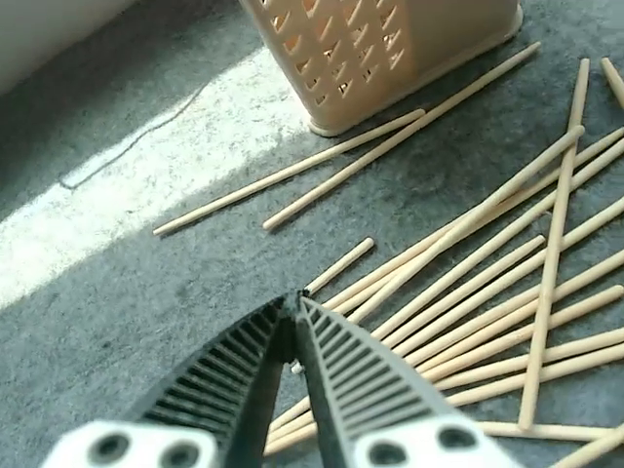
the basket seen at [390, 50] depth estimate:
236 mm.
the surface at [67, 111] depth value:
380 mm.
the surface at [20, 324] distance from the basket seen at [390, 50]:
315 mm.
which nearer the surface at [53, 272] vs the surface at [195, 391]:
The surface at [195, 391].
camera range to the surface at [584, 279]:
204 mm.
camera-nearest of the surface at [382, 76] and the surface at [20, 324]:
The surface at [382, 76].
